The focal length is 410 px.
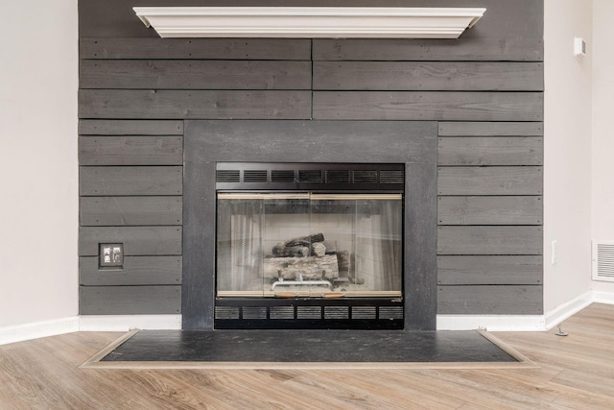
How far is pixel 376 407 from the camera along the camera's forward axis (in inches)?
55.6

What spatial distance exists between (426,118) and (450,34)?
44 cm

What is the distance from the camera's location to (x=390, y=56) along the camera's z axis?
2246 millimetres

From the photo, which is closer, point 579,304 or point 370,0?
point 370,0

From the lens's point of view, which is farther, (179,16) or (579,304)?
(579,304)

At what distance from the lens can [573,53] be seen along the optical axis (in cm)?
259

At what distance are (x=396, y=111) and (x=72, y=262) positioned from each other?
193 centimetres

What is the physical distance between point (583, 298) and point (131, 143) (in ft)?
9.71

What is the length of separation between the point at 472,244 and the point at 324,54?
4.29 feet

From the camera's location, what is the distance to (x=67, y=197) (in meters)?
2.21

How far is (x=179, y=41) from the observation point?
7.33 feet

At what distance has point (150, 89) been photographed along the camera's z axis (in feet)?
7.32

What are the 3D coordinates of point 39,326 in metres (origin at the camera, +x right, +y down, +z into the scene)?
(-1.38, 0.63, 2.14)

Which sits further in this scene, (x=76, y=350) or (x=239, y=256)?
(x=239, y=256)

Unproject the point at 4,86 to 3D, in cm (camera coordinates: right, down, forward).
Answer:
(-151, -59, 206)

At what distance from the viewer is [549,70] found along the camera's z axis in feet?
7.57

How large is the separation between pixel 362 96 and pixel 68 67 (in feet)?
5.17

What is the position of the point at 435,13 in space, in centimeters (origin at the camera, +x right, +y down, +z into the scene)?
(63, -94, 205)

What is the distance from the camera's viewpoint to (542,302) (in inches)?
88.7

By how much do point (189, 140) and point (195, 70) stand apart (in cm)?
38

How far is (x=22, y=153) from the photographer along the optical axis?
2.10 m
